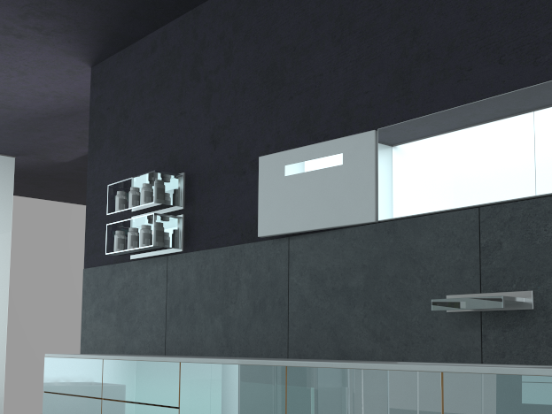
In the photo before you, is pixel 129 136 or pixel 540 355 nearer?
pixel 540 355

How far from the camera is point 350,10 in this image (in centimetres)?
490

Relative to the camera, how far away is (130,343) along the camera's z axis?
20.8ft

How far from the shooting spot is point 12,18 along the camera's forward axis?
6400 mm

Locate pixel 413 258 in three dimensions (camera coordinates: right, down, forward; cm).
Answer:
(73, 28, 424)

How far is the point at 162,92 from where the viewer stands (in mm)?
6461

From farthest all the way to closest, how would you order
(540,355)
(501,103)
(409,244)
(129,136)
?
(129,136) → (409,244) → (501,103) → (540,355)

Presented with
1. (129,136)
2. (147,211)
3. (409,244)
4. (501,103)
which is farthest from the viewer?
(129,136)

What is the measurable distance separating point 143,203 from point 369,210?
220 cm

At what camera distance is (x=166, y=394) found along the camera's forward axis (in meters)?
4.58

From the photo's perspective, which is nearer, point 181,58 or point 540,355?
point 540,355

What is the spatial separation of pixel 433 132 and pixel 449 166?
224mm

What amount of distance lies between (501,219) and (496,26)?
98 centimetres

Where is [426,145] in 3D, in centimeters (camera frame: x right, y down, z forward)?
(80, -32, 426)

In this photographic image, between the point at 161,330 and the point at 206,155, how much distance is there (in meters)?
1.40

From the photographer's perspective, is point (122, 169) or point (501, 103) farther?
point (122, 169)

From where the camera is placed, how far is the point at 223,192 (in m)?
5.65

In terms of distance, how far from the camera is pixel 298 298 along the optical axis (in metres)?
4.89

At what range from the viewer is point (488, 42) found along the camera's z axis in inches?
161

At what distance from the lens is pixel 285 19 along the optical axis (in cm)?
536

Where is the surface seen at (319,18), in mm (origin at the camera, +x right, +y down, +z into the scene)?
(271, -1193, 5105)

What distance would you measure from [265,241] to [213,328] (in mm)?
792

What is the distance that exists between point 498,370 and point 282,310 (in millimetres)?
2191
